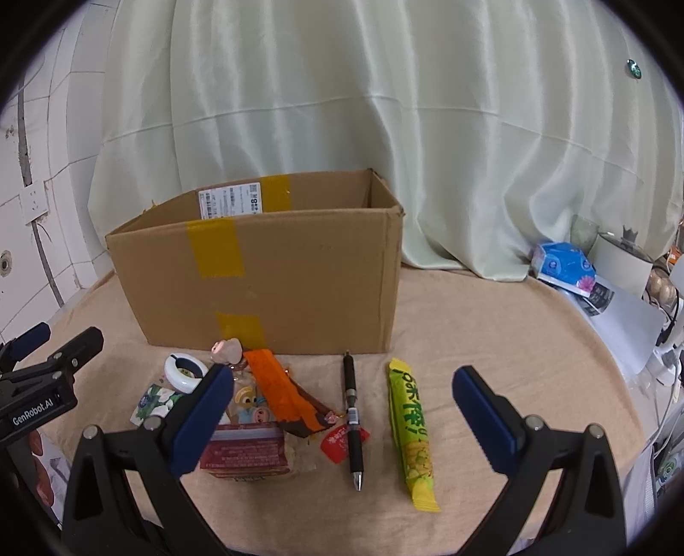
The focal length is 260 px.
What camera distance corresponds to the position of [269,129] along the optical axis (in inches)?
15.11

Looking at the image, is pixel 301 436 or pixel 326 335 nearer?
pixel 301 436

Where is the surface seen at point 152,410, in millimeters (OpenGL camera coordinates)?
(-179, -112, -178)

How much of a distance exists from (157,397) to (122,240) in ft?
0.576

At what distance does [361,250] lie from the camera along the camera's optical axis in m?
0.220

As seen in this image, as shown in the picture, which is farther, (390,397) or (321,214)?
(390,397)

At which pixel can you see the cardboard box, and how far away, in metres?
[273, 274], 0.233 metres

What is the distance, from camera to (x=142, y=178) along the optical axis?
35.5 cm

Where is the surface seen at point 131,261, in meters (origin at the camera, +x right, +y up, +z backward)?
(-0.243, 0.034, -0.225)

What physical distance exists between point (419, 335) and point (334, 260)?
15.8 centimetres

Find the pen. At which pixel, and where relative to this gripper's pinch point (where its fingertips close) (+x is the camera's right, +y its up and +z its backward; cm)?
[353, 417], offset (0.7, -7.4, -8.0)

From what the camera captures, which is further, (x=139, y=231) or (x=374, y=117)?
(x=374, y=117)

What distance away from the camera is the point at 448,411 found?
220 mm

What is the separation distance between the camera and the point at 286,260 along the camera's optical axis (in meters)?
0.226

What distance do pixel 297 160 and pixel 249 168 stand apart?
88mm

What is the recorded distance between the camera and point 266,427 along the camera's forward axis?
0.176 meters

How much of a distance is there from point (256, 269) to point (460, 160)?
0.346 meters

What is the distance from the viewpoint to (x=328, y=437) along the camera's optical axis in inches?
8.08

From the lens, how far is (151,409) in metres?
0.179
